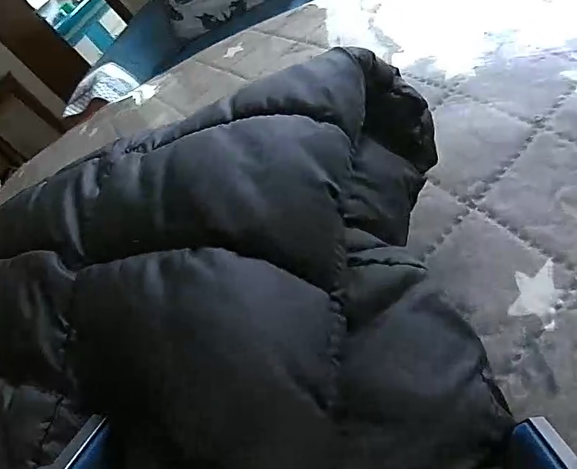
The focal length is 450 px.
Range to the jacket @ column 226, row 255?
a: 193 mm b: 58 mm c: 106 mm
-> c
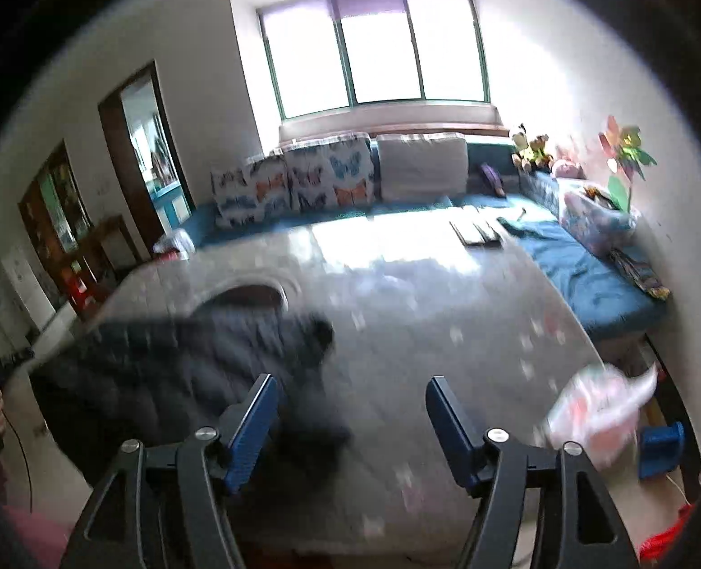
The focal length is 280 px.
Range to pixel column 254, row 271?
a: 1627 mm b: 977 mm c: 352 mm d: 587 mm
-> d
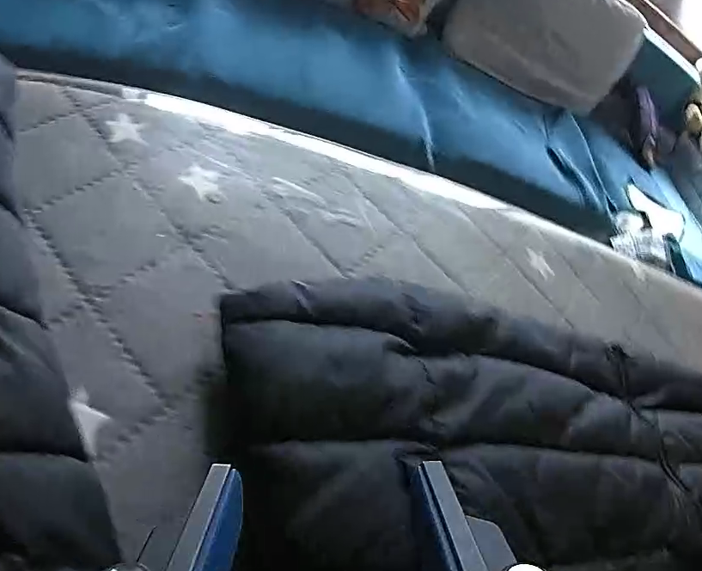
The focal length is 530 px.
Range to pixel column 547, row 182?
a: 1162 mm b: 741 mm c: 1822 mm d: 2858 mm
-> a
